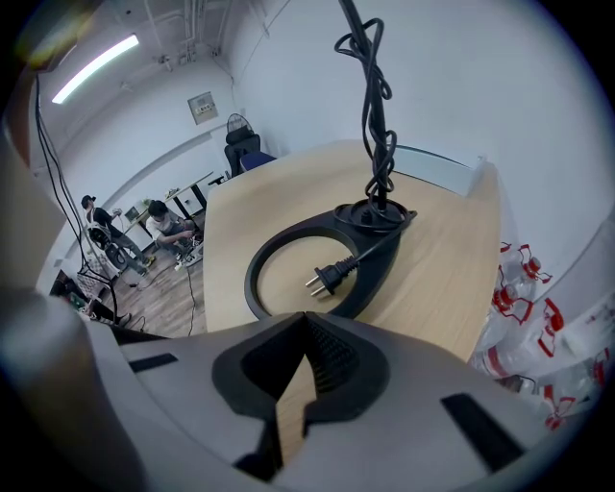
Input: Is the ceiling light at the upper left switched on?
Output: Yes, it is on.
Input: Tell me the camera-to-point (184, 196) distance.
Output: Point (184, 196) lies at roughly 92.9 inches from the camera.
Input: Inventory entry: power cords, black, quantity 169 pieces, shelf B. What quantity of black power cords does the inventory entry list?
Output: 169 pieces
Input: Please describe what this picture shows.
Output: A wide-angle view over a gripper shows a wooden table holding a black stand with a ring-shaped base and a cord wrapped around its pole, with people in the room to the left and clear bottles to the right.
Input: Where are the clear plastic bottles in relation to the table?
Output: The clear bottles are on the floor to the right of the table.
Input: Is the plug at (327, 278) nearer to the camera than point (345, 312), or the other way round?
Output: Between point (345, 312) and the plug at (327, 278), the lens is nearest to point (345, 312).
